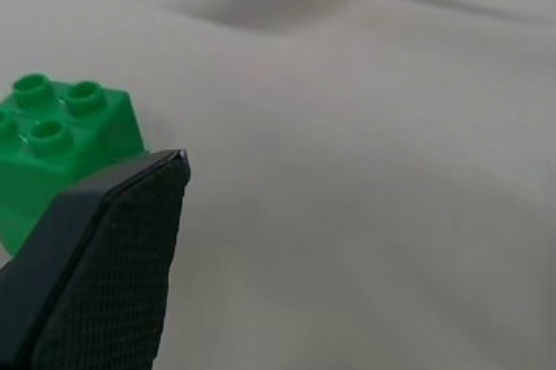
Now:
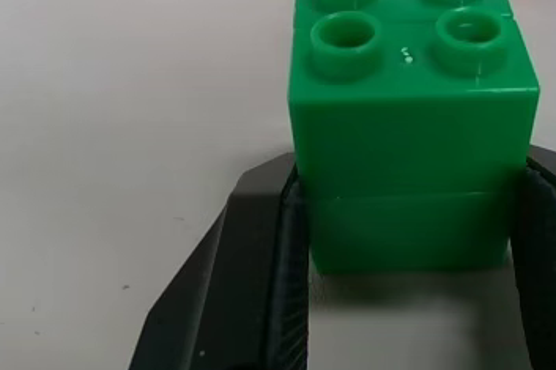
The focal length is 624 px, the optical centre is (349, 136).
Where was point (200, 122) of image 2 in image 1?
[167, 99]
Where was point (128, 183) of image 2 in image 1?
hidden
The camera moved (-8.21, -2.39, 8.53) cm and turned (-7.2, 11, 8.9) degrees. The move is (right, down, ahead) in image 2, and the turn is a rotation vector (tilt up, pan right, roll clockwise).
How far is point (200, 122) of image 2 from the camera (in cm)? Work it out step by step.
Same point in image 1: (167, 99)
Lens distortion: small
Without the rotation = (167, 99) rotated by (7.2, -11, -8.9) degrees = (14, 55)
Parallax in x = 14 − 200 = -186 px
Pixels from centre = 14 − 349 = -335 px
Depth = (focal length × move right − pixels from centre × move ahead) / parallax = (624 × (-8.21) − (-335) × 8.53) / (-186) = (-5123.04 − (-2857.55)) / (-186) = -2265.49 / (-186) = 12.2 cm
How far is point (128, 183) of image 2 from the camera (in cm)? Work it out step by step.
Same point in image 1: hidden, so can't triangulate
Depth ≈ 11.0 cm
